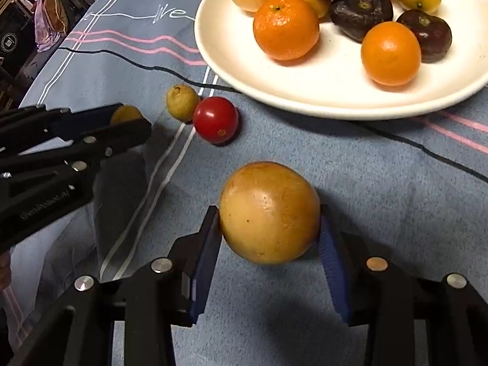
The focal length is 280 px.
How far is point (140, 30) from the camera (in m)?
0.29
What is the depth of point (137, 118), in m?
0.17
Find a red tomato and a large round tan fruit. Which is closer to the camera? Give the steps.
Red tomato: pixel (215, 118), depth ≈ 17.1 cm
Large round tan fruit: pixel (268, 205), depth ≈ 10.2 cm
Depths: 10.2 < 17.1
Answer: large round tan fruit
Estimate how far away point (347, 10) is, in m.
0.17
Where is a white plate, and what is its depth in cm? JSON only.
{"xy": [330, 84], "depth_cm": 17.5}
